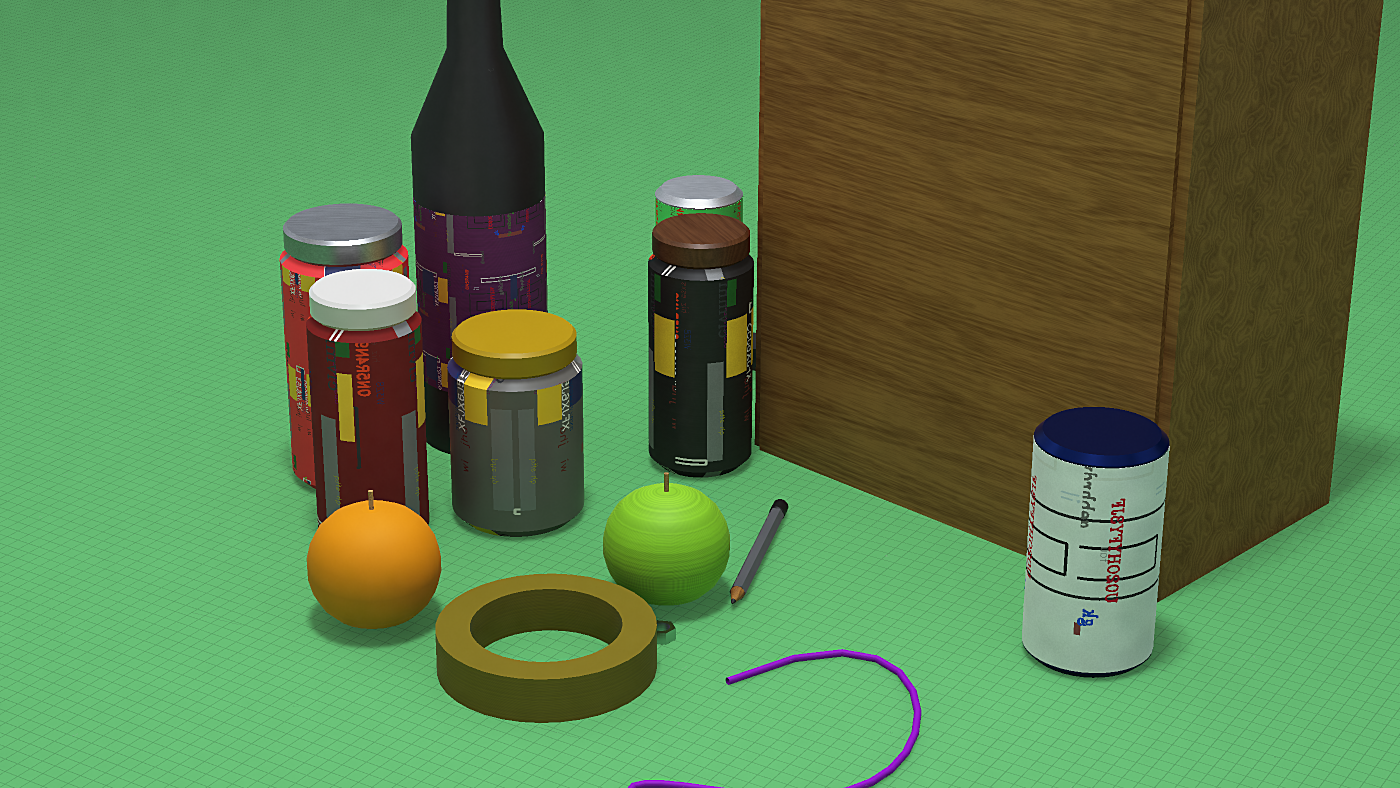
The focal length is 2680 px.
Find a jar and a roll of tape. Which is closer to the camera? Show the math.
Jar: at (367, 391), depth ≈ 141.6 cm
Roll of tape: at (546, 681), depth ≈ 128.6 cm
Comparison: 128.6 < 141.6
Answer: roll of tape
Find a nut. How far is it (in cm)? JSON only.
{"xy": [665, 632], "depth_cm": 136.4}
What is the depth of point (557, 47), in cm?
235.7
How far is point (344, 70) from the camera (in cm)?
229.1
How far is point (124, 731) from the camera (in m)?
1.286
